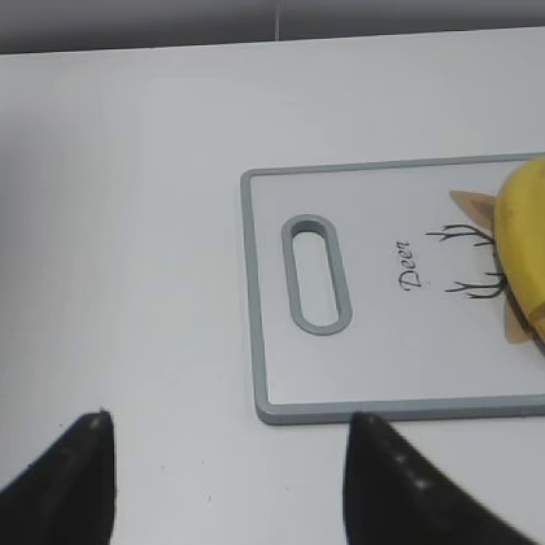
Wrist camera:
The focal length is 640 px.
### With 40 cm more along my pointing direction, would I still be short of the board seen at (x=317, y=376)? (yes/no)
No.

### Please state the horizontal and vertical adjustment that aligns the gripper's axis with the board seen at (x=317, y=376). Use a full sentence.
The in-plane displacement from the gripper axis to the board seen at (x=317, y=376) amounts to 5.8 cm to the right and 11.5 cm down.

